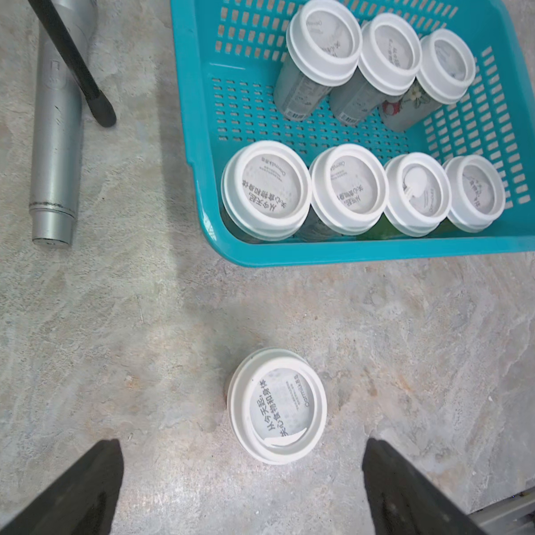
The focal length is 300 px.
Prompt: Should the gripper go up or down in the onboard camera view so it's aimed squarely at the grey metal cylinder at pixel (55, 164)?
Response: up

Prompt: Which way to the grey metal cylinder at pixel (55, 164) from the tool tip, left or right?
Response: left

Prompt: Starting from the current fingertip position, how should the arm move in the gripper frame to reach the teal basket at pixel (228, 34) (centimeters)? Number only. Positive means right and up and forward.
Response: [-1.7, +15.4, +29.6]

Prompt: how far in front of the tool tip is the grey metal cylinder at pixel (55, 164), along the approach
Give it in centimeters. Number only.
Response: 17.8

